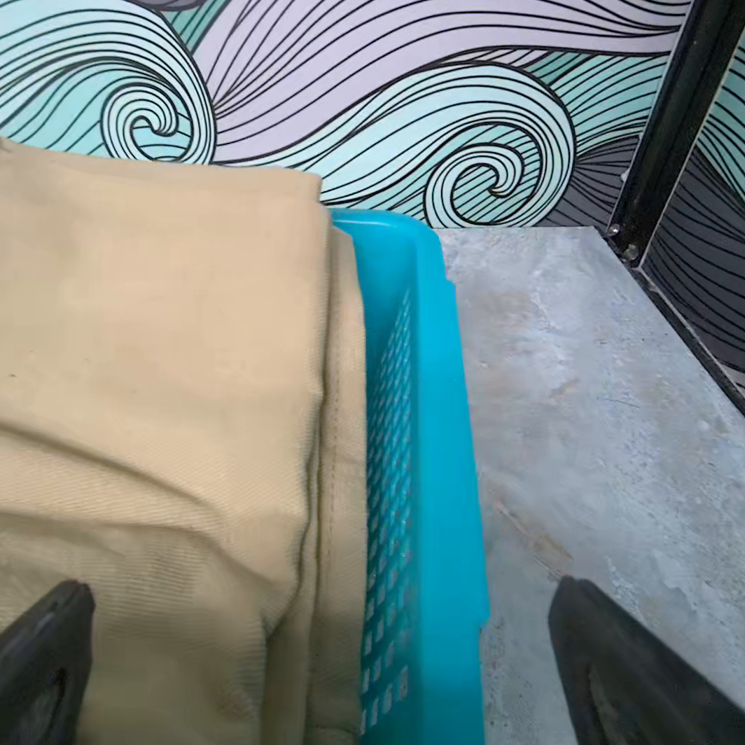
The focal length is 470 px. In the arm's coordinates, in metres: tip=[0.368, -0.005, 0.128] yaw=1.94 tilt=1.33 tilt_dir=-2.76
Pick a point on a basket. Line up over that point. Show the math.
Basket: at (428, 559)
Going straight down, the gripper lands at: (321, 702)
Error right in the image: about 0.029 m
Error up in the image: about 0.020 m
Image right, in the arm's axes = (cos(yaw), sin(yaw)) = (cos(1.94), sin(1.94)) = (-0.361, 0.933)
Image up, in the arm's axes = (-sin(yaw), cos(yaw)) = (-0.933, -0.361)
Move = error right * image right + error up * image up = 0.029 * (-0.361, 0.933) + 0.020 * (-0.933, -0.361) = (-0.029, 0.020) m
Goal = tip + move = (0.368, -0.005) + (-0.029, 0.020) = (0.339, 0.015) m
Length of the move = sqrt((-0.029)^2 + 0.020^2) = 0.035 m
Already lined up (within 0.02 m)? 0.035 >= 0.02, so no
